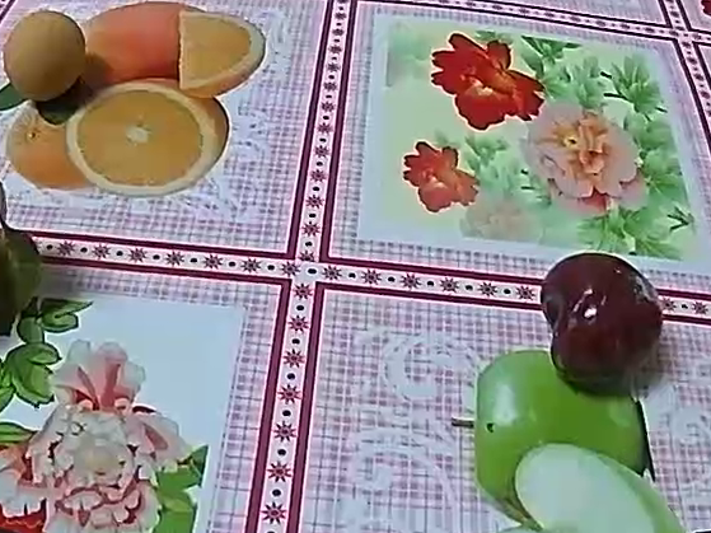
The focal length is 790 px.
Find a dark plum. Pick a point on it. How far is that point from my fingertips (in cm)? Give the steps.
Where the fingertips would meet: at (357, 529), depth ≈ 12.9 cm
Dark plum: at (602, 322), depth ≈ 16.2 cm
Forward = object depth − fingertip depth = 16.2 − 12.9 = 3.3 cm
Right of the fingertips ≈ 5.3 cm
Down from the fingertips ≈ -3.5 cm
Distance = √(forward² + right² + down²) = √(3.3² + 5.3² + (-3.5)²) = 7.2 cm
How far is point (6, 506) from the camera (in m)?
0.146
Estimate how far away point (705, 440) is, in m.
0.167
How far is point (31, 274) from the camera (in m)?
0.173
